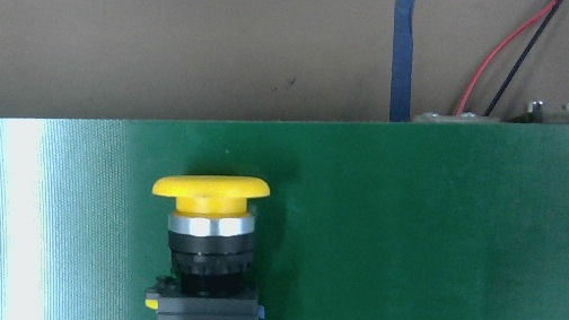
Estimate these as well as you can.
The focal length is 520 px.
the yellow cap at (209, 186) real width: 0.015 m
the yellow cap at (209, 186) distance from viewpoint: 0.178 m
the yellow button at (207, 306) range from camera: 0.176 m
